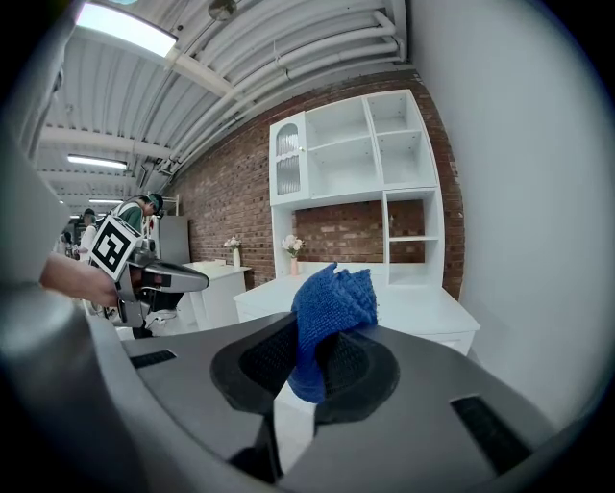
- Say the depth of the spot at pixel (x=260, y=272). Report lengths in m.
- 1.477 m
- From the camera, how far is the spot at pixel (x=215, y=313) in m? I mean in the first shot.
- 1.086 m
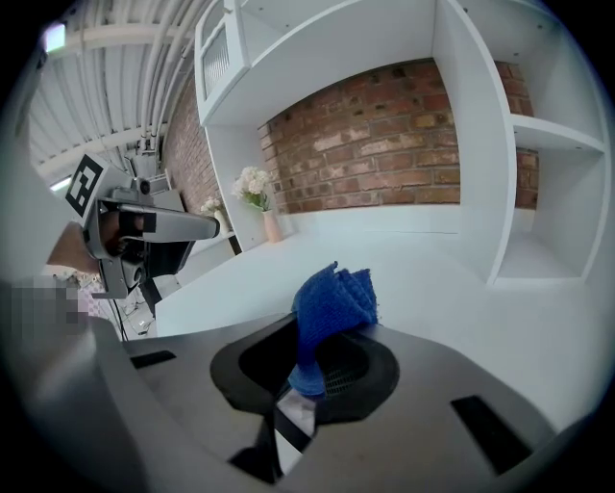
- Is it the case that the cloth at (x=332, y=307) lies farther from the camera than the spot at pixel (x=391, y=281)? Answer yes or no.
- No
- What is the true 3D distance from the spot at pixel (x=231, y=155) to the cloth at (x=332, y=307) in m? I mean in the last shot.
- 0.621 m
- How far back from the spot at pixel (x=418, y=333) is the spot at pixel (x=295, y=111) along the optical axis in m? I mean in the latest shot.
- 0.352 m
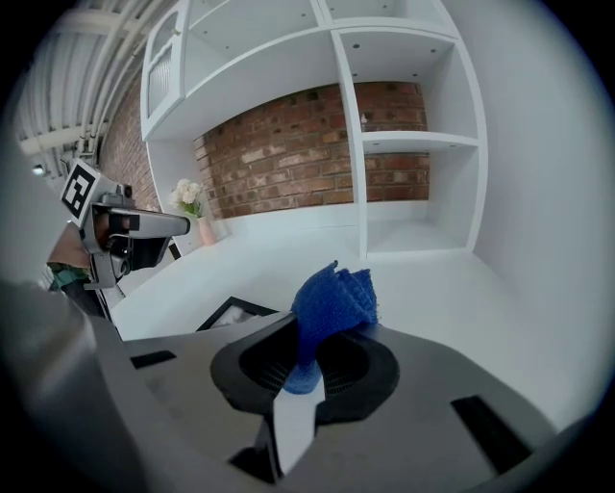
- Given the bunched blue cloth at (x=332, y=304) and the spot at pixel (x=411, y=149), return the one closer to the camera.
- The bunched blue cloth at (x=332, y=304)
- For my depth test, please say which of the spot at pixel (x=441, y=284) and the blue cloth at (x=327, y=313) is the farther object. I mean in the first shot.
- The spot at pixel (x=441, y=284)
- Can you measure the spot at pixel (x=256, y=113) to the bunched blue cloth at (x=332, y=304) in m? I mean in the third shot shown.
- 0.744 m
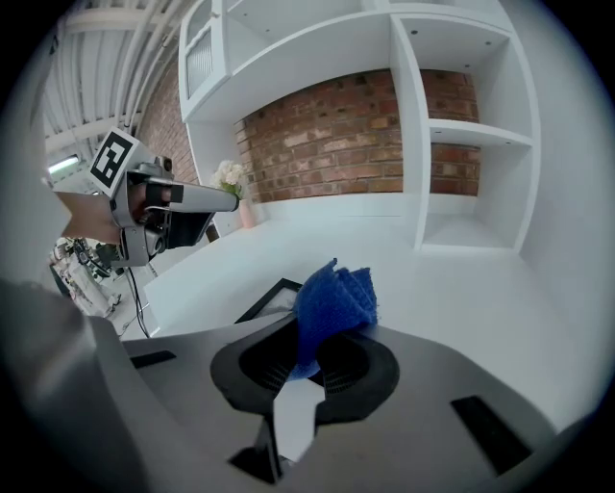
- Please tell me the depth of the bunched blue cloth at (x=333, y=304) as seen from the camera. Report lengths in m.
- 0.076 m
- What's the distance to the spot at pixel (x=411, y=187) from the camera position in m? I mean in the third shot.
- 0.487 m
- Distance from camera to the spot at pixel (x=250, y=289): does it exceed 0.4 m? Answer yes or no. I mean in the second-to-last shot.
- No
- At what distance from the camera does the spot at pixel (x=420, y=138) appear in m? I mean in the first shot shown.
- 0.585 m
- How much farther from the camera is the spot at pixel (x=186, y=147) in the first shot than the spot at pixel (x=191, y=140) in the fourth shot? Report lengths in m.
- 1.244 m
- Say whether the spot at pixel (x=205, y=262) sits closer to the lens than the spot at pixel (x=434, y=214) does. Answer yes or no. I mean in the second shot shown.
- No
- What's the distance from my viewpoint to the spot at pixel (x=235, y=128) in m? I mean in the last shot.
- 0.631 m
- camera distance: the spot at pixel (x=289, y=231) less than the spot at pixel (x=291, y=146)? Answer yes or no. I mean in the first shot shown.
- No
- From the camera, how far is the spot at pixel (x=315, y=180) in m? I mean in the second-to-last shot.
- 0.566 m
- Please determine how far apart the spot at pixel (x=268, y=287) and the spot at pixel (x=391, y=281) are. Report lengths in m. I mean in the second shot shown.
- 0.249 m
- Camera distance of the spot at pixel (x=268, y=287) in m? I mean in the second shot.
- 0.307 m
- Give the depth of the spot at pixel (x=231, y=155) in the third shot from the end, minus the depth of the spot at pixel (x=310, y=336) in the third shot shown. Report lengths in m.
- 0.394 m
